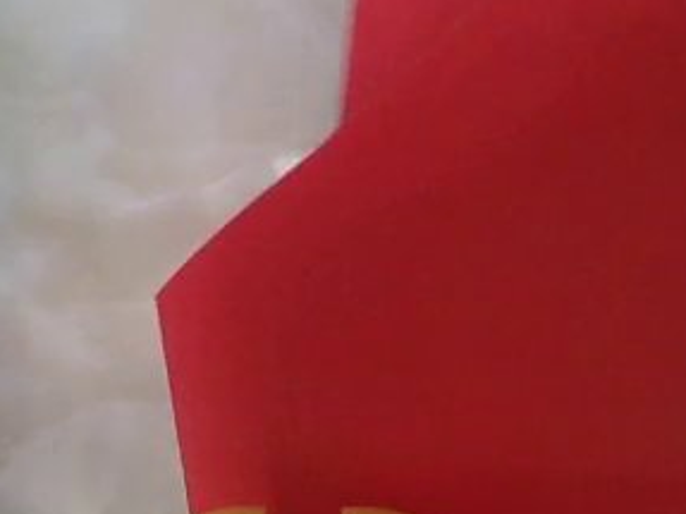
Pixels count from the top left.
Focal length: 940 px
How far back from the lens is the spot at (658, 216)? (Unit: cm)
8.9 cm
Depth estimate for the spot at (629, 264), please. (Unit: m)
0.091 m
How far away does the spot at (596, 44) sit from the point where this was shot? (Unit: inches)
3.5 in
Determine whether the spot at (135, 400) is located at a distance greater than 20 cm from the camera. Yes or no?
no
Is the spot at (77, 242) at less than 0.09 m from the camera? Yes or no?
no
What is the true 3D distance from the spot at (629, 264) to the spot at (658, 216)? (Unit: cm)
0.5 cm
